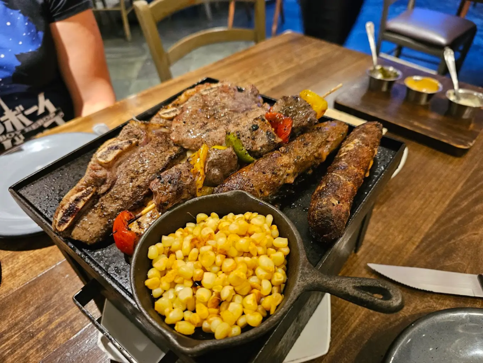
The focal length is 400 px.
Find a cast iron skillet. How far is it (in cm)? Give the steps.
Pixel: (291, 289)
Endpoints: (133, 260), (399, 291)
Size in pixels = sqrt((399 - 133)^2 + (291 - 260)^2) = 268 px
True size ≈ 23.7 cm
Distance = focal length * true size / size in pixels = 400 * 23.7 / 268 = 35.4 cm
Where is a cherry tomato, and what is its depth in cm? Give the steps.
Pixel: (124, 233)
Endpoints: (121, 211), (127, 254)
Size in pixels = sqrt((127 - 121)^2 + (254 - 211)^2) = 43 px
True size ≈ 4.5 cm
Distance = focal length * true size / size in pixels = 400 * 4.5 / 43 = 41.9 cm
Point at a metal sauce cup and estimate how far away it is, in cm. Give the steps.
Pixel: (420, 94)
Endpoints: (405, 92), (442, 88)
Size in pixels = sqrt((442 - 405)^2 + (92 - 88)^2) = 37 px
True size ≈ 7.1 cm
Distance = focal length * true size / size in pixels = 400 * 7.1 / 37 = 76.8 cm
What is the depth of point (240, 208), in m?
0.419
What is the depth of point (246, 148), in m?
0.500
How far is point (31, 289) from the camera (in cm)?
49.7
